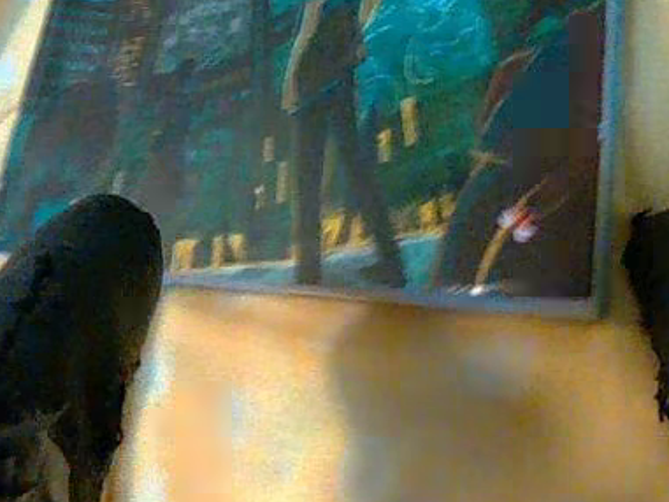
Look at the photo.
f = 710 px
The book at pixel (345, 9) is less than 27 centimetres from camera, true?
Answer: yes
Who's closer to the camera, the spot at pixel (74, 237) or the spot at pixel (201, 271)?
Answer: The spot at pixel (74, 237) is closer.
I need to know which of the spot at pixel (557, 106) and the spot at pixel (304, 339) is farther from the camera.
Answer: The spot at pixel (304, 339) sits farther back.
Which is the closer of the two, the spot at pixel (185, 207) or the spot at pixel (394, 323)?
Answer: Should be the spot at pixel (394, 323).
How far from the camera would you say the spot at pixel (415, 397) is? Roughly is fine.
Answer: That's 11 centimetres.
